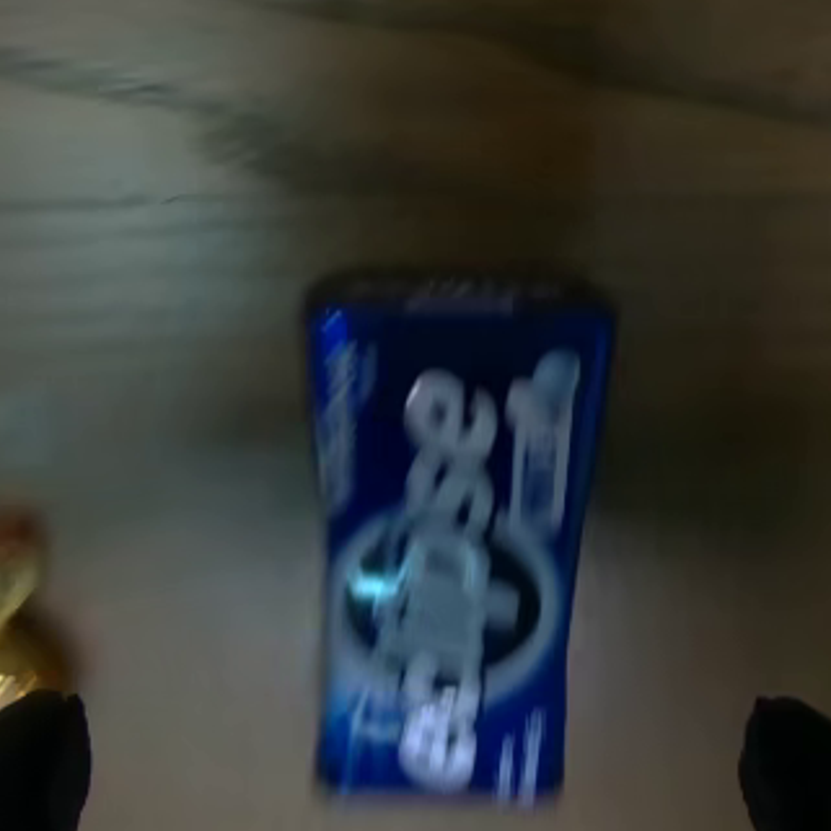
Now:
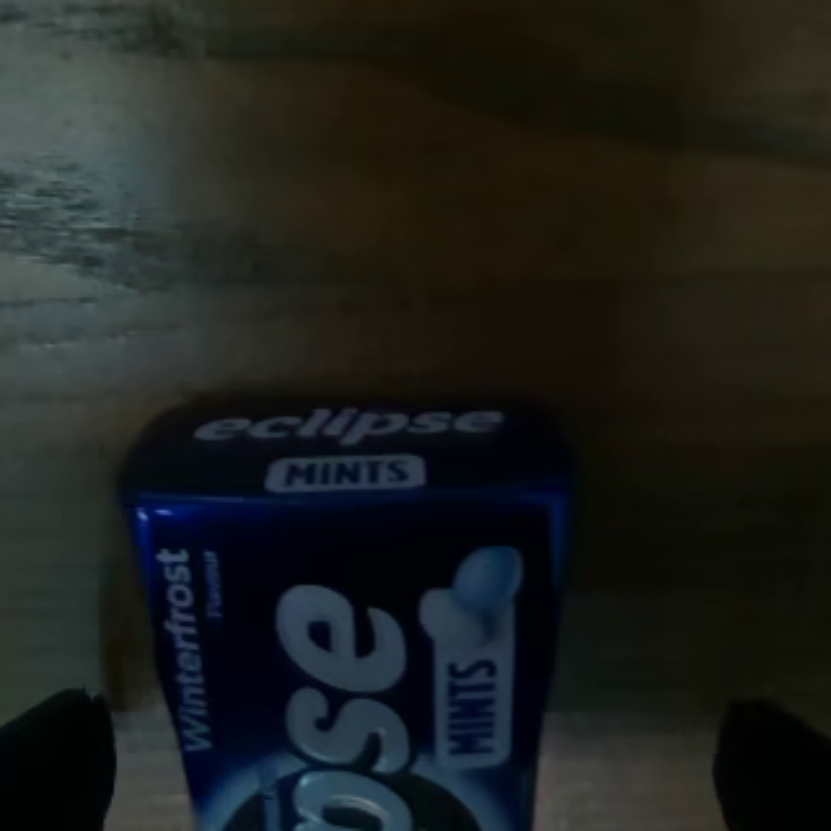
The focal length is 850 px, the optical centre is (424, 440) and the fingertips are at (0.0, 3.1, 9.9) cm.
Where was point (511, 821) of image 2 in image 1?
[560, 578]
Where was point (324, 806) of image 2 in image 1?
[429, 550]
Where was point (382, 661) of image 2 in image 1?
[479, 434]
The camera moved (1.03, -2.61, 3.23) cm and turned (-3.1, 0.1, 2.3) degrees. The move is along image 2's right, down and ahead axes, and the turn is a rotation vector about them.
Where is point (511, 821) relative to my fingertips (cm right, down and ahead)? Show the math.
Same point in image 1: (560, 578)
Lens distortion: small
Without the rotation = (560, 578) rotated by (3.1, -0.1, -2.3) degrees = (562, 526)
Shift in y = 526 - 821 = -295 px
Pixels from centre = 526 - 440 = 86 px
Depth = (focal length * move down - pixels from centre * move ahead) / shift = (850 * (-2.61) - 86 * 3.23) / (-295) = (-2218.5 - 277.78) / (-295) = -2496.28 / (-295) = 8.5 cm
Right of the camera = (x - centre x) * depth / focal length = (511 - 424) * 8.5 / 850 = 0.9 cm
Down from the camera = (y - centre y) * depth / focal length = (821 - 440) * 8.5 / 850 = 3.8 cm
Offset = (right, down, depth) - fingertips = (0.9, 3.8, 8.5) - (0.0, 3.1, 9.9) = (0.9, 0.7, -1.4) cm
If I closed now, would that point be between the fingertips? yes
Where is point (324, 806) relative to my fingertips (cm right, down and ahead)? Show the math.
Same point in image 1: (429, 550)
Lens distortion: small
Without the rotation = (429, 550) rotated by (3.1, -0.1, -2.3) degrees = (431, 503)
Shift in y = 503 - 806 = -303 px
Pixels from centre = 503 - 440 = 63 px
Depth = (focal length * move down - pixels from centre * move ahead) / shift = (850 * (-2.61) - 63 * 3.23) / (-303) = (-2218.5 - 203.49) / (-303) = -2421.99 / (-303) = 8.0 cm
Right of the camera = (x - centre x) * depth / focal length = (324 - 424) * 8.0 / 850 = -0.9 cm
Down from the camera = (y - centre y) * depth / focal length = (806 - 440) * 8.0 / 850 = 3.4 cm
Offset = (right, down, depth) - fingertips = (-0.9, 3.4, 8.0) - (0.0, 3.1, 9.9) = (-0.9, 0.3, -1.9) cm
If I closed now, would that point be between the fingertips? yes
